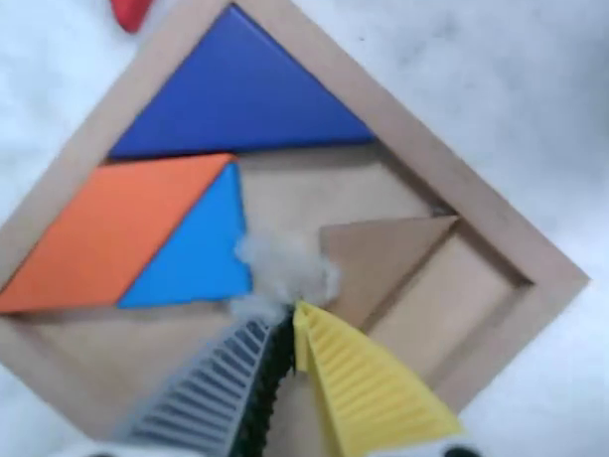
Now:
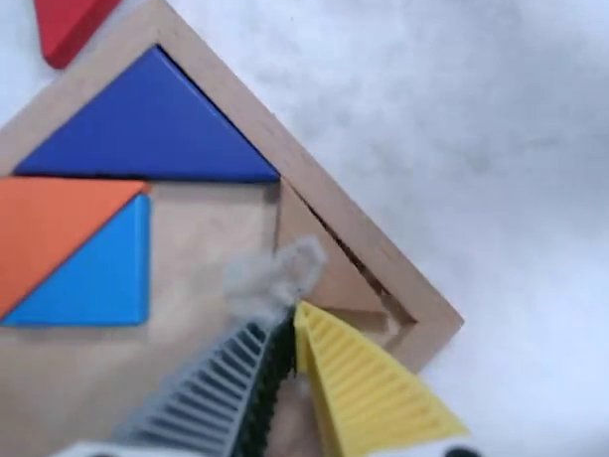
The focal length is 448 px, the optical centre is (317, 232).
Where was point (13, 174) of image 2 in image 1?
[106, 161]
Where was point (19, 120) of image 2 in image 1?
[103, 103]
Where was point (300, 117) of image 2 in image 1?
[391, 66]
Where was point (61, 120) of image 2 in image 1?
[145, 99]
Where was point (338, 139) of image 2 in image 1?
[434, 87]
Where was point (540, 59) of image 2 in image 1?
out of view
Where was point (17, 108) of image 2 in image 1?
[97, 89]
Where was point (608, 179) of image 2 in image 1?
out of view
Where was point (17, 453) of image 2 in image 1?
hidden
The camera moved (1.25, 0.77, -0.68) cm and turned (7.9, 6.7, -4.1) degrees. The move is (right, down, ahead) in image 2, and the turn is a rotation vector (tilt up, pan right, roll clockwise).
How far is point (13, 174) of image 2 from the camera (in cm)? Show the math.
In image 1: (106, 161)
Lens distortion: small
Corrected for the turn = (106, 161) rotated by (-7.9, -6.7, 4.1) degrees = (46, 203)
Disparity in x = 46 - 13 = 33 px
Pixels from centre = 46 - 317 = -271 px
Depth = (focal length * move right - pixels from centre * move ahead) / disparity = (448 * 1.25 - (-271) * (-0.68)) / 33 = (560 - 184.28) / 33 = 375.72 / 33 = 11.4 cm
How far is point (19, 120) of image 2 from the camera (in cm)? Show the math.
In image 1: (103, 103)
Lens distortion: small
Corrected for the turn = (103, 103) rotated by (-7.9, -6.7, 4.1) degrees = (51, 145)
Disparity in x = 51 - 19 = 32 px
Pixels from centre = 51 - 317 = -266 px
Depth = (focal length * move right - pixels from centre * move ahead) / disparity = (448 * 1.25 - (-266) * (-0.68)) / 32 = (560 - 180.88) / 32 = 379.12 / 32 = 11.8 cm
